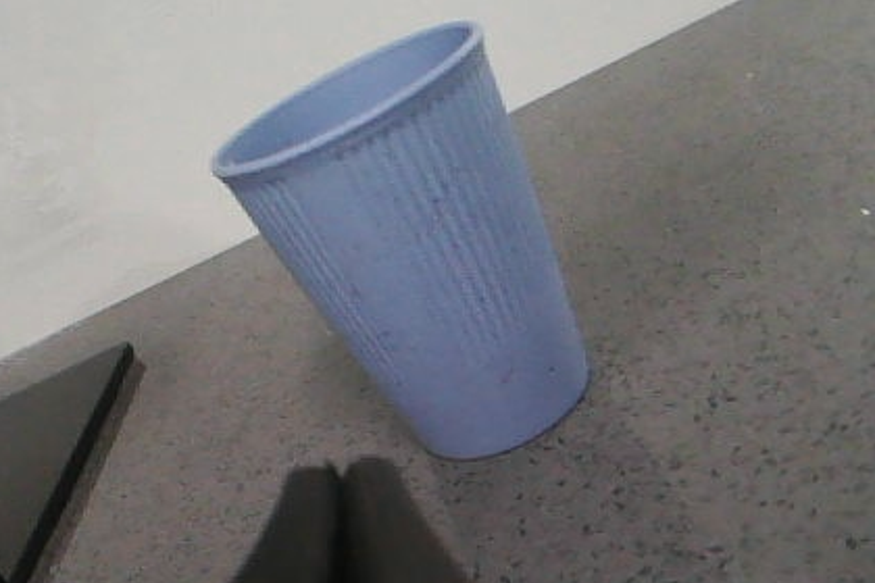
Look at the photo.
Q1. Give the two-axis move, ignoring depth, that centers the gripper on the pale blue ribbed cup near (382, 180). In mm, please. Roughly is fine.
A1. right by 9 mm / up by 4 mm

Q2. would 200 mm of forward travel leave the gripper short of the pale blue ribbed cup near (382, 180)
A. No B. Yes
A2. A. No

